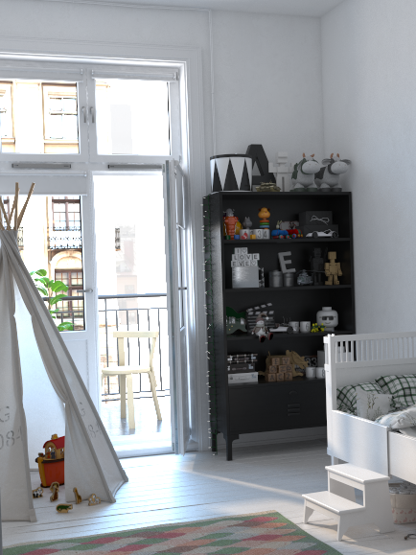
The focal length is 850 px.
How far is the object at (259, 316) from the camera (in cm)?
564.1
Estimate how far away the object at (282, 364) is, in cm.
566.1
